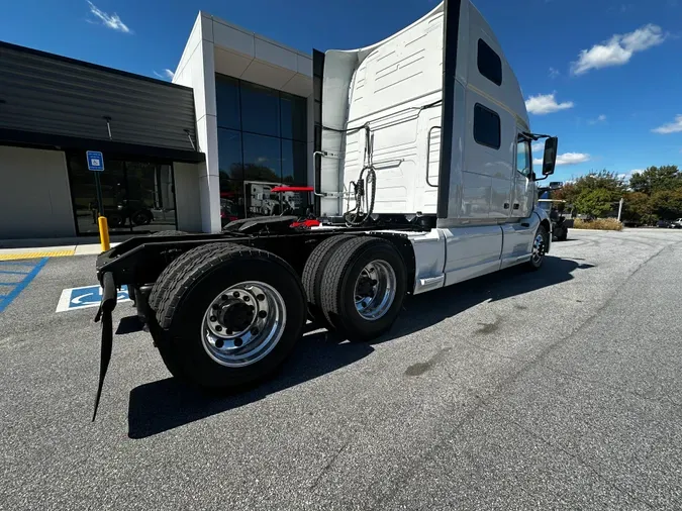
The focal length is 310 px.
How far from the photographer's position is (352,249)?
2.99 m

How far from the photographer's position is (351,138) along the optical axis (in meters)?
5.20

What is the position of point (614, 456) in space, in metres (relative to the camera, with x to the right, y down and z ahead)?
(1.48, 1.09, 1.67)

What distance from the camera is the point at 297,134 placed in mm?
15891

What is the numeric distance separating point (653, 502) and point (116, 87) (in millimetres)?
14847

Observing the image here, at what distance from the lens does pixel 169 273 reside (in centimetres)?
216

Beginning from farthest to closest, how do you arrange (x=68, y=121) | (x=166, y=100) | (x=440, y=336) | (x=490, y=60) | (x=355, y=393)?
(x=166, y=100), (x=68, y=121), (x=490, y=60), (x=440, y=336), (x=355, y=393)

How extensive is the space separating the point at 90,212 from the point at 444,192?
12584 millimetres

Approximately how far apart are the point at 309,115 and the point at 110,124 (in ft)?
28.4

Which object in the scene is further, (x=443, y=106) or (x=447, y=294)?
(x=447, y=294)

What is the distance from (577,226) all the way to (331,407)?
3160 centimetres

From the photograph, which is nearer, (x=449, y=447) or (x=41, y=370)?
(x=449, y=447)

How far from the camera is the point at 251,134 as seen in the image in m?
14.6

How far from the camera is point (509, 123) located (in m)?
4.96

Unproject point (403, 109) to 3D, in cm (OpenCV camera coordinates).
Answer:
(88, -205, 435)

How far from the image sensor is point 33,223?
10109 mm

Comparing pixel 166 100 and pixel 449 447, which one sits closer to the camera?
pixel 449 447

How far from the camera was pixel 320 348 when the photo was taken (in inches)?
118

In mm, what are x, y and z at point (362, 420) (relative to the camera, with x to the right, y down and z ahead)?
(135, 1051, 1967)

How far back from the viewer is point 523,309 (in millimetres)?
4238

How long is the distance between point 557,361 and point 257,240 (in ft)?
9.60

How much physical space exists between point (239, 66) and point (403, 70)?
1121cm

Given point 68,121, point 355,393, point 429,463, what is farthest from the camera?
point 68,121
